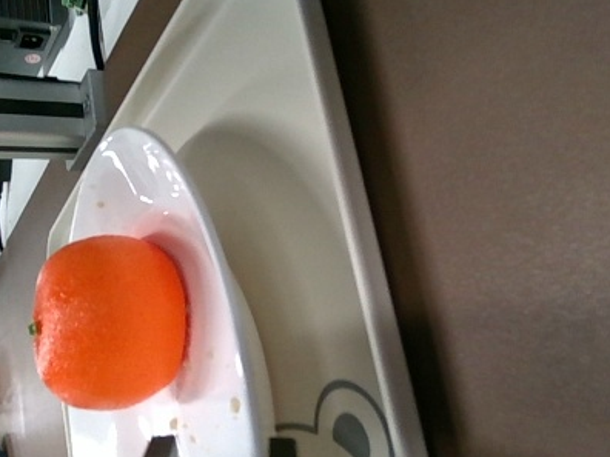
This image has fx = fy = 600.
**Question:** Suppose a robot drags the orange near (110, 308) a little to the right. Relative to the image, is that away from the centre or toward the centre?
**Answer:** toward the centre

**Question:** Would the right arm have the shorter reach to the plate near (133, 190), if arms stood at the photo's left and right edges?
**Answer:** no

